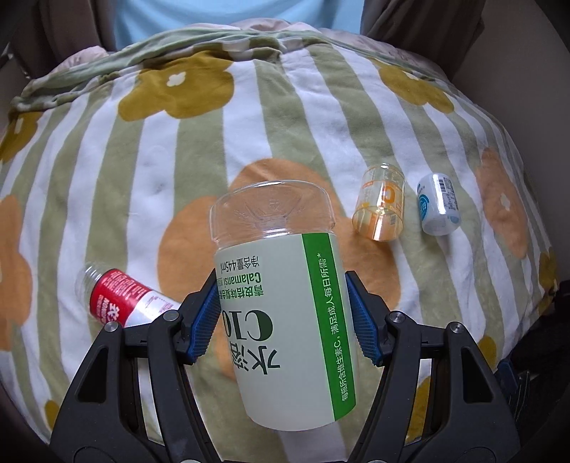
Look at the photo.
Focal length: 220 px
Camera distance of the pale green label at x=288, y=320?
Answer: 7.3cm
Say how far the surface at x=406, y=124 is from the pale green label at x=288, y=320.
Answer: 42.4cm
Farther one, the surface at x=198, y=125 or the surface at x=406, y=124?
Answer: The surface at x=406, y=124
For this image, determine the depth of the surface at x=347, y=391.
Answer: 6.7cm
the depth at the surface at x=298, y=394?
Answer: 6.4cm
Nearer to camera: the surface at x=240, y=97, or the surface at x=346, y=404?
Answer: The surface at x=346, y=404
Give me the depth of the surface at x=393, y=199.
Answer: 22.0cm
